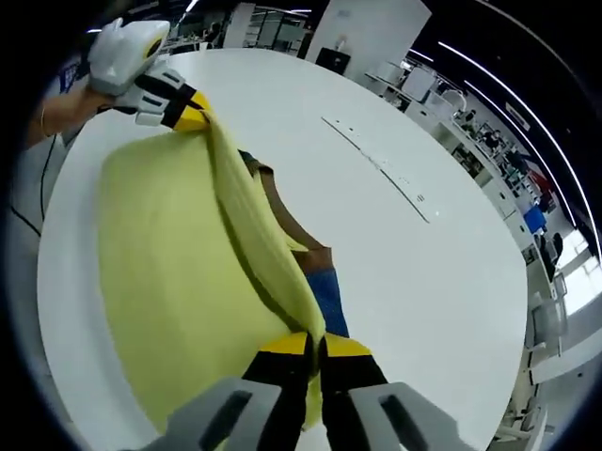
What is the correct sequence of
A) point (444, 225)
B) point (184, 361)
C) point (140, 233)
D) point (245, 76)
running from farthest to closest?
point (245, 76) → point (444, 225) → point (140, 233) → point (184, 361)

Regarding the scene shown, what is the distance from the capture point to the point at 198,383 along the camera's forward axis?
9.3cm

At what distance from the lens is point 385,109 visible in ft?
2.02

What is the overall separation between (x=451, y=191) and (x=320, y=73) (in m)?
0.81

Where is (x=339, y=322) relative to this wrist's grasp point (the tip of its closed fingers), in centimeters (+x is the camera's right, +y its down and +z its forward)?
(1.1, 1.1, 2.2)

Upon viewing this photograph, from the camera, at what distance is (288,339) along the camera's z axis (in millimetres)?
97

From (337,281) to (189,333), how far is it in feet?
0.42

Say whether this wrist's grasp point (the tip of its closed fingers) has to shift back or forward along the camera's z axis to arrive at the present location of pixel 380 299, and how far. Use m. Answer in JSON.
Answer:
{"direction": "forward", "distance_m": 0.053}

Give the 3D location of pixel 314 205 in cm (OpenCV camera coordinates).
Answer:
(0.4, -4.0, 21.6)

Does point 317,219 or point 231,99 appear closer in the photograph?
point 317,219

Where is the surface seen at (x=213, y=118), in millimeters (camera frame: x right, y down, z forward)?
(-114, -143, 178)

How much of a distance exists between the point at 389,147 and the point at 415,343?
393 millimetres

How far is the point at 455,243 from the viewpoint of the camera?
11.05 inches

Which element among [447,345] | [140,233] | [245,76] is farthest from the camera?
[245,76]

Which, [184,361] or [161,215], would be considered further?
[161,215]

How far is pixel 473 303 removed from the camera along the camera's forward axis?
22.4 cm

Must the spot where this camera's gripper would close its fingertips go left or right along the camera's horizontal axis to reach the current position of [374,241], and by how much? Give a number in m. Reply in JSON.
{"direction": "right", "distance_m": 0.060}

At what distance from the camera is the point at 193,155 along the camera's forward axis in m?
0.17

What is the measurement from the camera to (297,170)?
0.784 feet

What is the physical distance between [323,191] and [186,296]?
0.18 metres

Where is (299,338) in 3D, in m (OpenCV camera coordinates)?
(-0.006, 0.053, 0.099)

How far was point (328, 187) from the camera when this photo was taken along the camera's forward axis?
0.787 ft

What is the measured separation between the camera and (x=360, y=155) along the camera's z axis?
0.31 meters

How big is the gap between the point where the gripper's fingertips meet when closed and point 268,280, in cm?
5.1

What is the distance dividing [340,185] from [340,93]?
0.52m

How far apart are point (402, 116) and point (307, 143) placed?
0.67 metres
